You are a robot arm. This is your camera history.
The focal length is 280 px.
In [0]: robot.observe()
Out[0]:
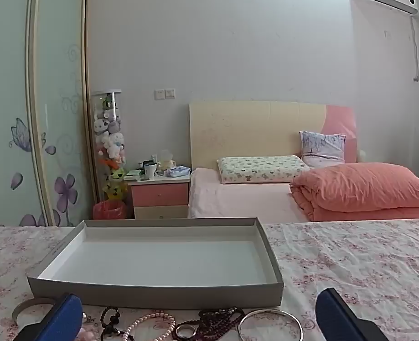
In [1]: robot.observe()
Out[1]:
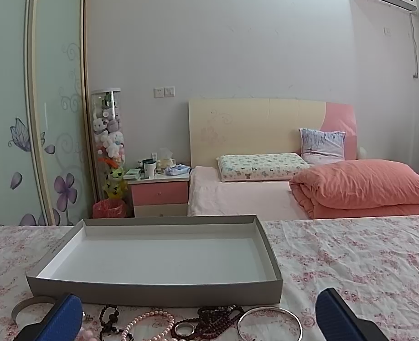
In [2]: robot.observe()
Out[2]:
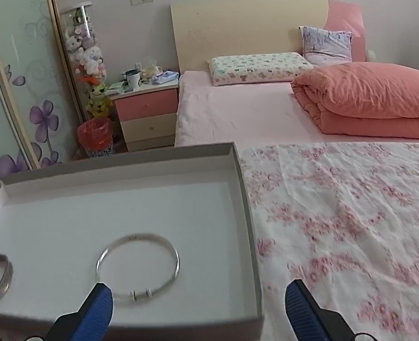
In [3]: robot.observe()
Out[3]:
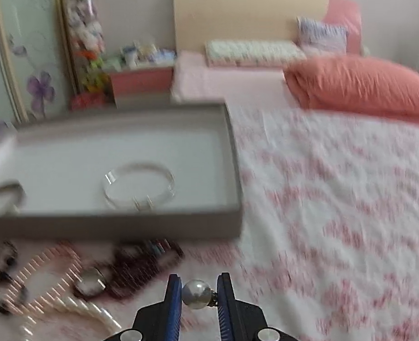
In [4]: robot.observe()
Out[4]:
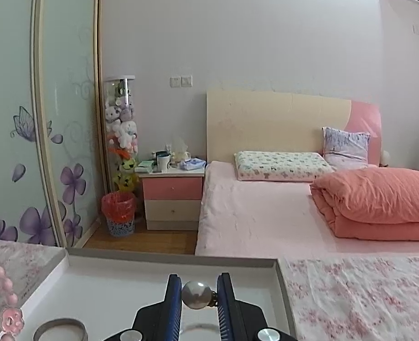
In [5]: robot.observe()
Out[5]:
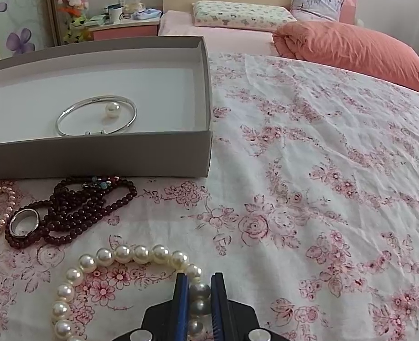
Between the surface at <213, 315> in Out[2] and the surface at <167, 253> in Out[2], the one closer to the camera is the surface at <213, 315> in Out[2].
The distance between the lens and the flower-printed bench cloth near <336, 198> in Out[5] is seventeen centimetres.
